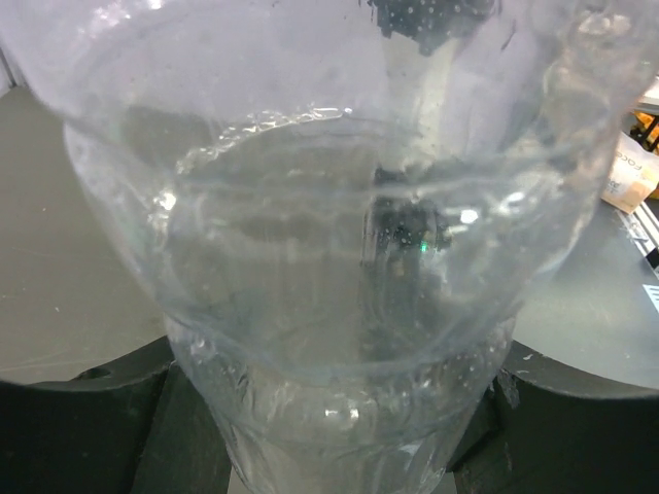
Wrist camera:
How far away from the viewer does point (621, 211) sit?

Roughly 81.9 cm.

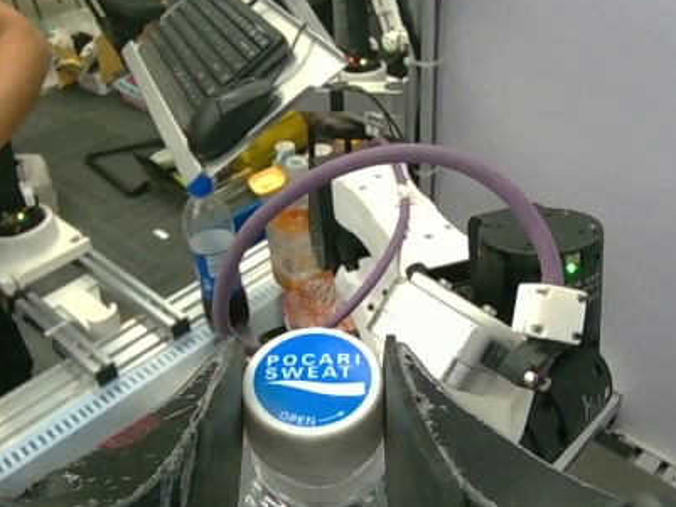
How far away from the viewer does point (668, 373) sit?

Roughly 72.5 cm.

